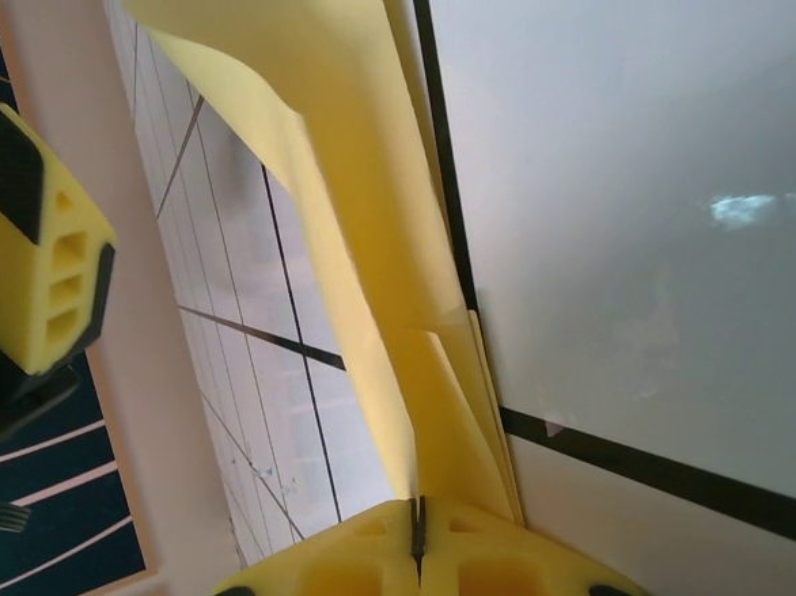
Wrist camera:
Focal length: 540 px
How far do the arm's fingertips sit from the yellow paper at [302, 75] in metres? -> 0.080 m.
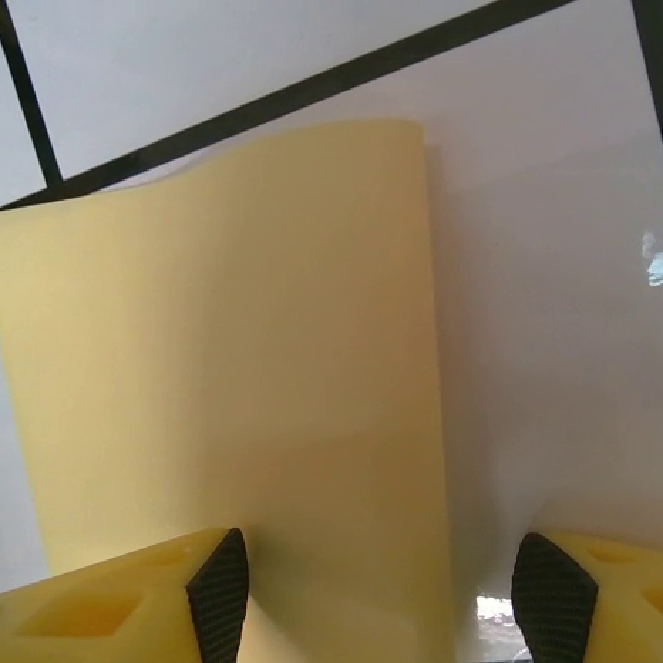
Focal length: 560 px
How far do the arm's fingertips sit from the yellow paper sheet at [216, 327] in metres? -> 0.048 m.
